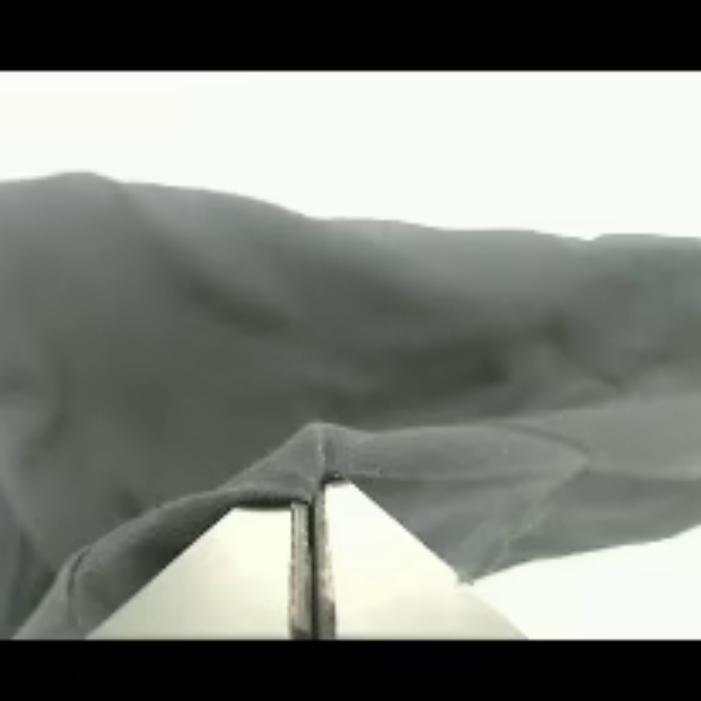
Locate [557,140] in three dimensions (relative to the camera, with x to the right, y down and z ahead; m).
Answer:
(0.102, -0.104, 0.408)

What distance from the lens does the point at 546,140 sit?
0.404m

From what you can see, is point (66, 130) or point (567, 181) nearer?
point (66, 130)

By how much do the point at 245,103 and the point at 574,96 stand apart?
0.610ft

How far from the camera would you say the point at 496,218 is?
38.5 cm

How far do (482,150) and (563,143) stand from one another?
0.179 ft

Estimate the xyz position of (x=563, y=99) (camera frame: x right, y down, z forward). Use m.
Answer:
(0.106, -0.125, 0.412)

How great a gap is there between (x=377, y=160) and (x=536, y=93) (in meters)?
0.105

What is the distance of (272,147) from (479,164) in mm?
108

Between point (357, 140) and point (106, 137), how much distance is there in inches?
4.21

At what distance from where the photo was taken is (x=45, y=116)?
0.273 m

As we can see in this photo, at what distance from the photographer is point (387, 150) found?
35.1cm

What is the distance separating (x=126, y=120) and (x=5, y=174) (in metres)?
0.048

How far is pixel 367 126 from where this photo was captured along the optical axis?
34.6cm

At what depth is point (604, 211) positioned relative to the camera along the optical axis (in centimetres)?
42.5

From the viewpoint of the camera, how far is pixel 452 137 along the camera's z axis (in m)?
0.372

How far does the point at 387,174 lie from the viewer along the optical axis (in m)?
0.351

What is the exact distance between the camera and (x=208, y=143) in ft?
1.001

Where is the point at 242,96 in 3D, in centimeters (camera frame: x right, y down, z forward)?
(-4.2, -9.8, 31.4)

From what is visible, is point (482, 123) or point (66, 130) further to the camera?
point (482, 123)
